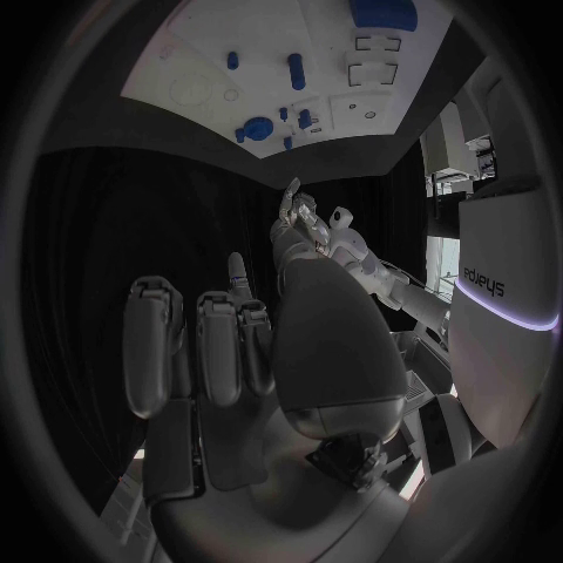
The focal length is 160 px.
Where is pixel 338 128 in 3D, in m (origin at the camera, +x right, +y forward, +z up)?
(0.138, 0.277, 0.275)

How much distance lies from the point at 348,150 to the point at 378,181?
1.043 metres

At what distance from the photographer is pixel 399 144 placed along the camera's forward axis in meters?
0.310

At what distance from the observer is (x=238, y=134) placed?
0.266 metres

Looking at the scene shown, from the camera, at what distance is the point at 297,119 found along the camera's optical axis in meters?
0.253

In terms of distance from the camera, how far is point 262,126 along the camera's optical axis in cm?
25.1

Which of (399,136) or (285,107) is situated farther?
(399,136)

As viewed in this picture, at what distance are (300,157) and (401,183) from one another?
4.225 ft

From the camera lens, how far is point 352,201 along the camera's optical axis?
1.145 m

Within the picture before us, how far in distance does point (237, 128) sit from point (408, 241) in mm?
1598

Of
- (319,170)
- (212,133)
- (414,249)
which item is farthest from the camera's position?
(414,249)

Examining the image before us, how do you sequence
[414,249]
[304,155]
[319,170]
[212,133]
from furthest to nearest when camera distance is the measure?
1. [414,249]
2. [319,170]
3. [304,155]
4. [212,133]

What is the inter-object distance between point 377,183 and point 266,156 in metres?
1.219

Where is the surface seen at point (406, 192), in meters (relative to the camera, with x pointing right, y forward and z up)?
(1.188, 1.077, 0.645)

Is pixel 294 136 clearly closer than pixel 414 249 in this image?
Yes

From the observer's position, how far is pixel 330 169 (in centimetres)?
56.6

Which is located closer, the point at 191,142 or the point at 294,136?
the point at 191,142

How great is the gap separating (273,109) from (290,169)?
1.114 ft

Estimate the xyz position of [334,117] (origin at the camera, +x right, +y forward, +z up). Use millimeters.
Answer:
(114, 237, 259)

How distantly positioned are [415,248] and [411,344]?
200.0 centimetres

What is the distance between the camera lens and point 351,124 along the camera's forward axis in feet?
0.846

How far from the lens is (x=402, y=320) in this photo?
48.04 inches

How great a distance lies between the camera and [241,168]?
474 mm
